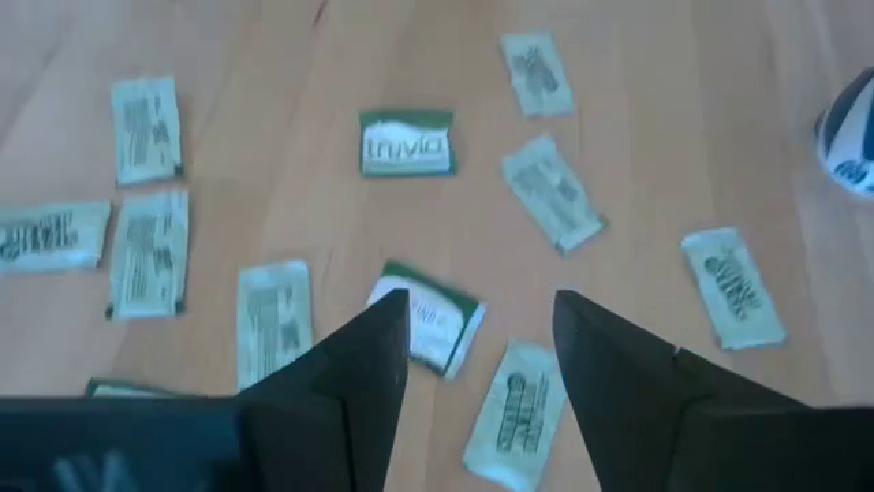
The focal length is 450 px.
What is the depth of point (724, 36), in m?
0.288
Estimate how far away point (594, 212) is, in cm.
23.4
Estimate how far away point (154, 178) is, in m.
0.224
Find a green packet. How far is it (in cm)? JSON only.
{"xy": [407, 144], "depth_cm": 23.8}
